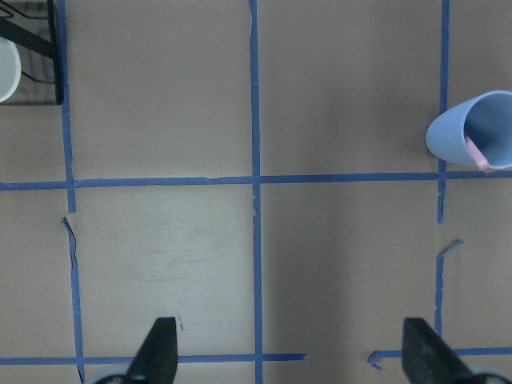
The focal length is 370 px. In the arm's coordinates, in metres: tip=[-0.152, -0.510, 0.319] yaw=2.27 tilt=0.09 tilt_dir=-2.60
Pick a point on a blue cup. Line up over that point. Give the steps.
Blue cup: pixel (482, 118)
Spot straight below the gripper: (266, 230)
Offset right in the image: about 0.257 m
Offset up in the image: about 0.134 m
Image right, in the arm's axes = (cos(yaw), sin(yaw)) = (cos(2.27), sin(2.27)) = (-0.644, 0.765)
Image up, in the arm's axes = (-sin(yaw), cos(yaw)) = (-0.765, -0.644)
Move = offset right * image right + offset up * image up = 0.257 * (-0.644, 0.765) + 0.134 * (-0.765, -0.644) = (-0.268, 0.110) m
New position = tip + move = (-0.152, -0.510) + (-0.268, 0.110) = (-0.420, -0.400) m
Length of the move = sqrt((-0.268)^2 + 0.110^2) = 0.290 m
Lined up before moving (within 0.02 m)? 0.290 >= 0.02, so no
